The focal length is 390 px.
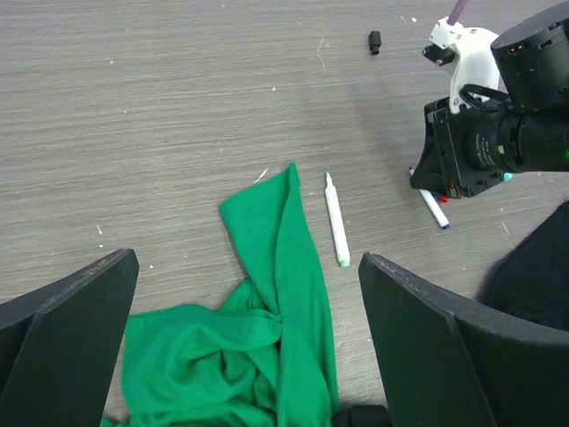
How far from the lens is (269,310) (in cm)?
37.1

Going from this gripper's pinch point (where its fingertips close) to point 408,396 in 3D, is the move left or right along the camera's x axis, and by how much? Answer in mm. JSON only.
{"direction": "right", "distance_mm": 49}

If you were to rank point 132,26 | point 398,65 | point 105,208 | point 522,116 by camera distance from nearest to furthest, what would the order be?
point 522,116 → point 105,208 → point 132,26 → point 398,65

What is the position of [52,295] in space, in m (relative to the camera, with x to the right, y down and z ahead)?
(-0.057, 0.020, 0.090)

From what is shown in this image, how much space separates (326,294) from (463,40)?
10.58 inches

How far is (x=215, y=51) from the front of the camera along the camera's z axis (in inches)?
19.19

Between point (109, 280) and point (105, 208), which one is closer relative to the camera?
point (109, 280)

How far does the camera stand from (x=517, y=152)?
33.1 cm

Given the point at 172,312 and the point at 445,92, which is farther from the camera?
the point at 445,92

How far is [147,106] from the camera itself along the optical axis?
0.44 m

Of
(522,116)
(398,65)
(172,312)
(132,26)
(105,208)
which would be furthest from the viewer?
(398,65)

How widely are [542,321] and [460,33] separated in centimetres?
31.7

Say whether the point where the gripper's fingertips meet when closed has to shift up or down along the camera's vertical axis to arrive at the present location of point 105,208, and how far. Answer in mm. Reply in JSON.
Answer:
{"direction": "up", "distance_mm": 24}

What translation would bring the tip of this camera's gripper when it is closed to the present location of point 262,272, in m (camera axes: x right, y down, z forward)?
(-0.008, 0.042, 0.243)

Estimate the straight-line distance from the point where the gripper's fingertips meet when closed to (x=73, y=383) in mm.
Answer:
72

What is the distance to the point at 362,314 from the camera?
0.42 m

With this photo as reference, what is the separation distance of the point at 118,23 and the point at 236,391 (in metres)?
0.45

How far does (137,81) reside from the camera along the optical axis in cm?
44.9

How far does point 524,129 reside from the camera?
0.32 meters

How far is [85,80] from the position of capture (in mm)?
434

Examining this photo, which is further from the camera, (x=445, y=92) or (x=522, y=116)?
(x=445, y=92)

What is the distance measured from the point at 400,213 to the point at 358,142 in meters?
0.10

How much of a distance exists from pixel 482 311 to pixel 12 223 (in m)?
0.42

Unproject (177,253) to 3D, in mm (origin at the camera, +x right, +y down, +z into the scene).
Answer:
(-112, 42, 393)

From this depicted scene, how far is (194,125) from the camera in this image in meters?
0.45

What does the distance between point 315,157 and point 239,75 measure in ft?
0.47

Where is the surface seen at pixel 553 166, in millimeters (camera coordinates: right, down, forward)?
(208, -36, 314)
